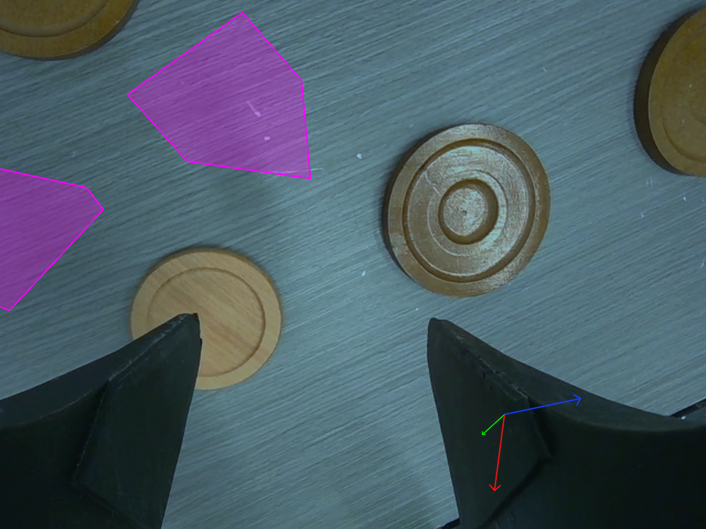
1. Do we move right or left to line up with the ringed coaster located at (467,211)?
right
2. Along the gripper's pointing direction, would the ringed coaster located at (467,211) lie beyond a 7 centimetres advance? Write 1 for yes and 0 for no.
1
